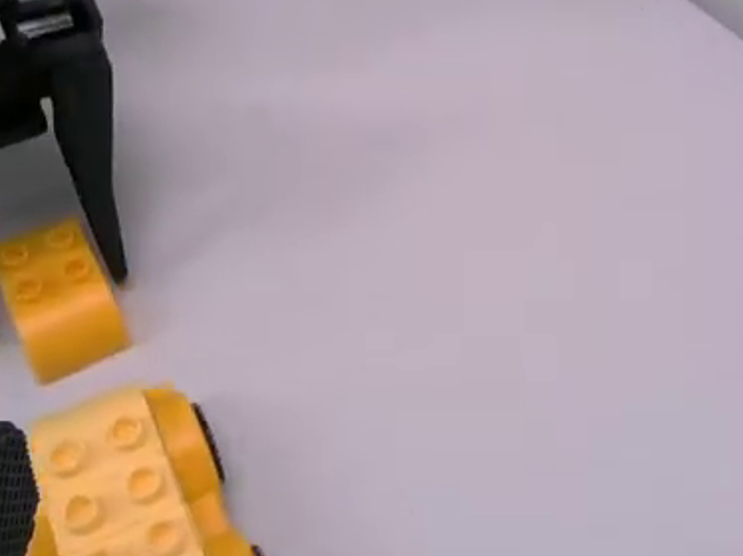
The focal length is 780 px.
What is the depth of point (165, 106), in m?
0.364
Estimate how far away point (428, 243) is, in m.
0.322
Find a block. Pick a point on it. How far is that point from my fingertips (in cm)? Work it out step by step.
Where the fingertips would meet: pixel (405, 461), depth ≈ 9.5 cm
Block: pixel (64, 310), depth ≈ 26.0 cm
Ahead = object depth - fingertip depth = 26.0 - 9.5 = 16.5 cm
Right of the fingertips ≈ -11.3 cm
Down from the fingertips ≈ 1.0 cm
Distance = √(ahead² + right² + down²) = √(16.5² + (-11.3)² + 1.0²) = 20.0 cm
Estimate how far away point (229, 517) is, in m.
0.238
